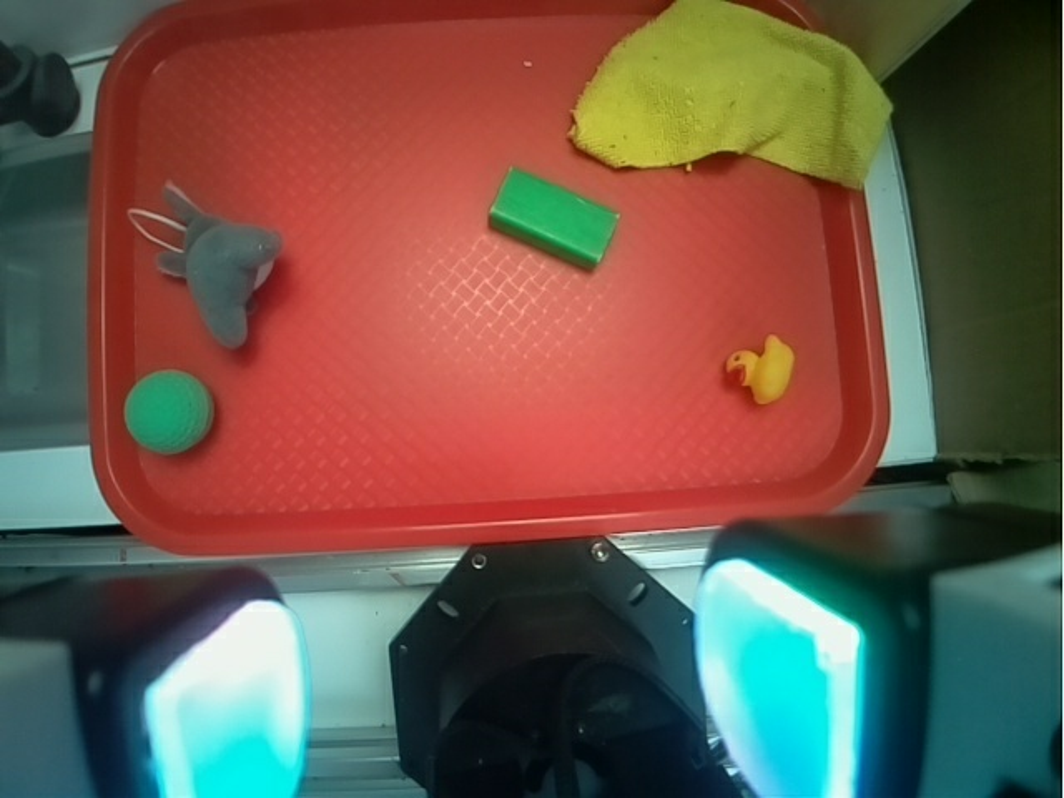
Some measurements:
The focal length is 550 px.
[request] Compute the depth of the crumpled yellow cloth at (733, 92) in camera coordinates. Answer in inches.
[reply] Maybe 10.7 inches.
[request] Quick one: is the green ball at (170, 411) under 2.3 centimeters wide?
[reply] no
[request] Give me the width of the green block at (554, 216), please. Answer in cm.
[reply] Best guess: 3.1 centimeters.
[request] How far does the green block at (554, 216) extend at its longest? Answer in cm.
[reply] I'd put the green block at (554, 216) at 6.1 centimeters.
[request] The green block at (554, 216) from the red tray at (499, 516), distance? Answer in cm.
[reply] The distance is about 15.0 centimeters.
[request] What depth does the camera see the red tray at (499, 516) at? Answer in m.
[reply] Maybe 0.266 meters.
